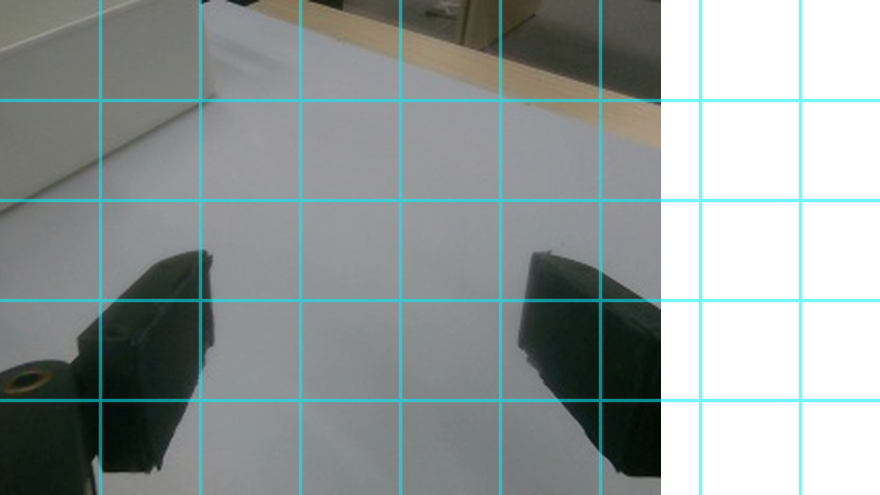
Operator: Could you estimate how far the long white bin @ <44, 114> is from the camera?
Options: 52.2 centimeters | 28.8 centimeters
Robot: 28.8 centimeters
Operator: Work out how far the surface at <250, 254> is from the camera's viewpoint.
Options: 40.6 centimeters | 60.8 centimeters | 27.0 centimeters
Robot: 27.0 centimeters
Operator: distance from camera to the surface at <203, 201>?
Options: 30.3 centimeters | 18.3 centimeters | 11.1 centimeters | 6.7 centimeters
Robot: 30.3 centimeters
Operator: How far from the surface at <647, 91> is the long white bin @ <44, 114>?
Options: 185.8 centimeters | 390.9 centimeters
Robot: 185.8 centimeters
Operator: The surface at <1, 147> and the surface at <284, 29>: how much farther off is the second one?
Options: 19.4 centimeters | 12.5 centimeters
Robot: 19.4 centimeters
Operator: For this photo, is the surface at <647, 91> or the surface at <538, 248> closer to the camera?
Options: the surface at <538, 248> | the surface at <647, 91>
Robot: the surface at <538, 248>
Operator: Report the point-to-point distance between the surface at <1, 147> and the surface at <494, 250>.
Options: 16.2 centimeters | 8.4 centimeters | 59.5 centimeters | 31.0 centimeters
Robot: 31.0 centimeters
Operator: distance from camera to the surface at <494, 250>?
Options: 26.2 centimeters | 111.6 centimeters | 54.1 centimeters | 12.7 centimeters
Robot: 26.2 centimeters
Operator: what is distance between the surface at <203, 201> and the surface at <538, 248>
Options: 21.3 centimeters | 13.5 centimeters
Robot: 21.3 centimeters
